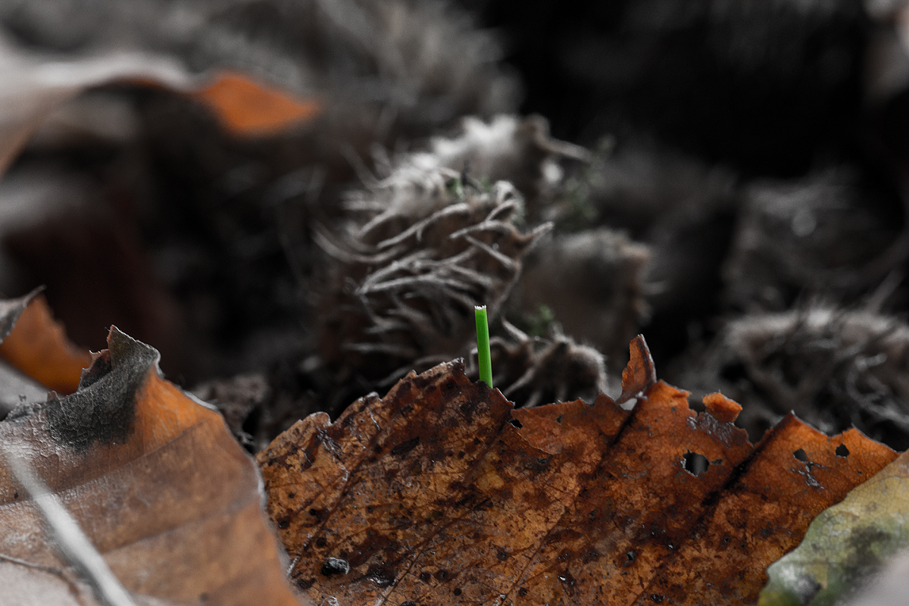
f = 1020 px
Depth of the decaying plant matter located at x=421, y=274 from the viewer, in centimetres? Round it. 16
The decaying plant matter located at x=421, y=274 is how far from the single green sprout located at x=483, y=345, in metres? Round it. 0.03
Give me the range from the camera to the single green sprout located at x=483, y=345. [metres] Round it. 0.14
